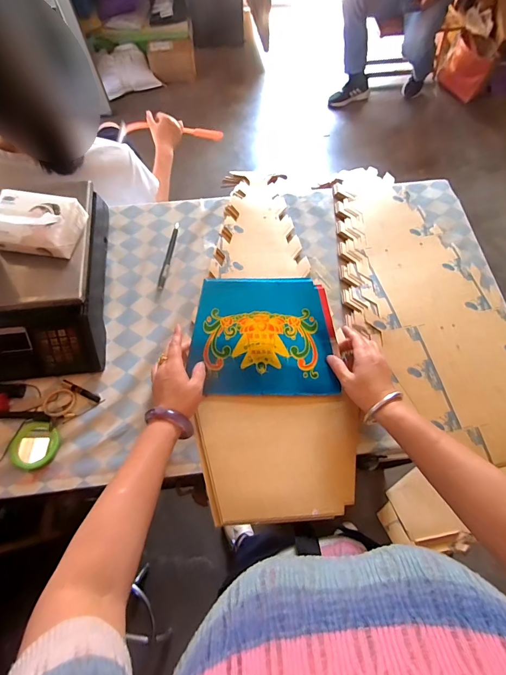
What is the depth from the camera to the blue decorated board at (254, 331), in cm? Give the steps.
Edge pixels: (191, 336), (334, 336)
Physical size across the line of sight ≈ 22.5 cm
Apparent size = 334 − 191 = 143 px
Focal length ≈ 350 px
Depth = focal length × physical size ÷ apparent size = 350 × 22.5 ÷ 143 = 55.1 cm
